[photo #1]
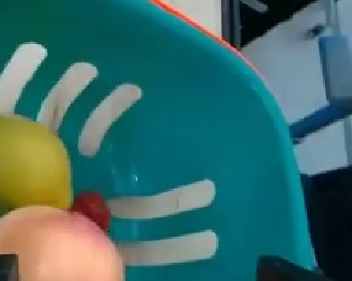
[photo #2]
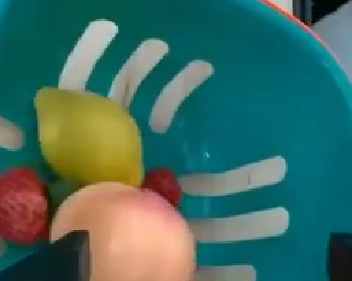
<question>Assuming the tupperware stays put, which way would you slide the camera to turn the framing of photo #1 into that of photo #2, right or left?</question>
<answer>left</answer>
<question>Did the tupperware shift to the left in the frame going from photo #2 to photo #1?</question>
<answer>yes</answer>
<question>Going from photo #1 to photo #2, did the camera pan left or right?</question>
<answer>left</answer>
